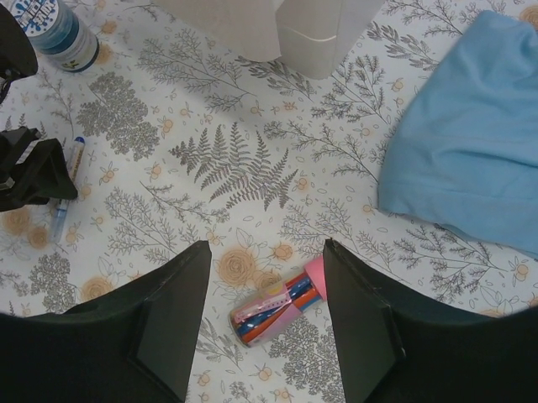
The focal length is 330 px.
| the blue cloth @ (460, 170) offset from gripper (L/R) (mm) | right 187 |
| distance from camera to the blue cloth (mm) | 319 |
